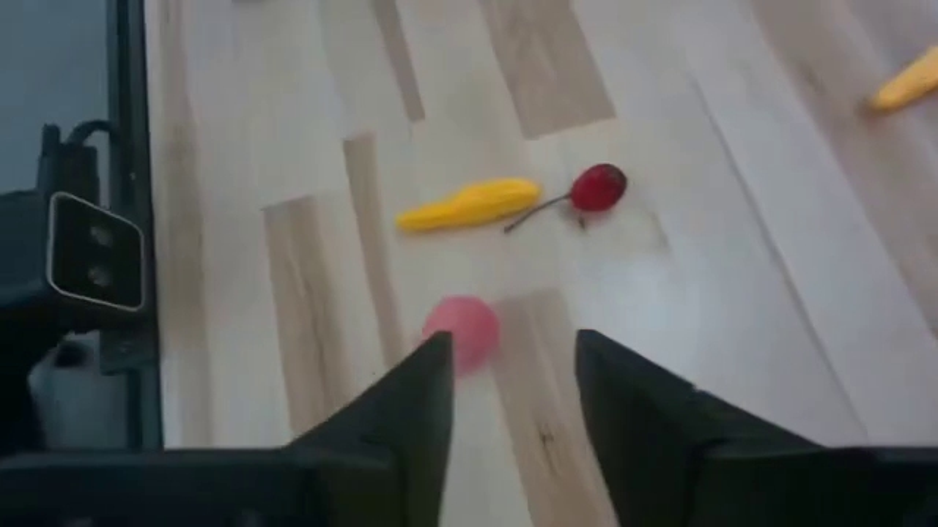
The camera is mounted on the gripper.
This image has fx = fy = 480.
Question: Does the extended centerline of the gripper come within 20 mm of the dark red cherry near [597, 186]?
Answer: No

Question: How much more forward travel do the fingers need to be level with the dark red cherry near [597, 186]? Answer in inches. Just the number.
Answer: 4.1

